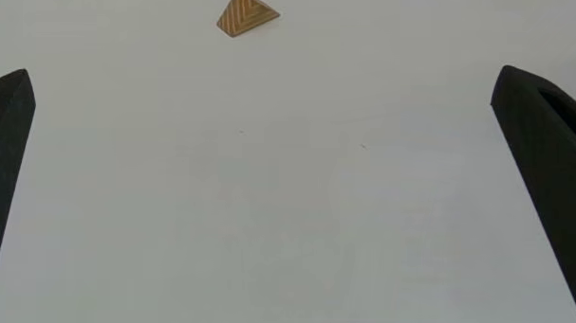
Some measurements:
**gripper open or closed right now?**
It's open, with the two fingers wide apart.

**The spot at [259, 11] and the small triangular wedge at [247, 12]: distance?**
My estimate is 0.011 m.

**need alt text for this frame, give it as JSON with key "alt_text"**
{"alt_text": "Wrist camera view of a plain pale surface with a small striped wooden-looking piece near the top edge."}

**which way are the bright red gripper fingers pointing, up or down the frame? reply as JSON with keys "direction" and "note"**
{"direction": "up", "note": "the fingers are black, not bright red"}

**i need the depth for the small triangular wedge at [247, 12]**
Around 0.487 m.

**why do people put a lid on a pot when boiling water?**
The lid traps heat and steam, so the water boils faster.

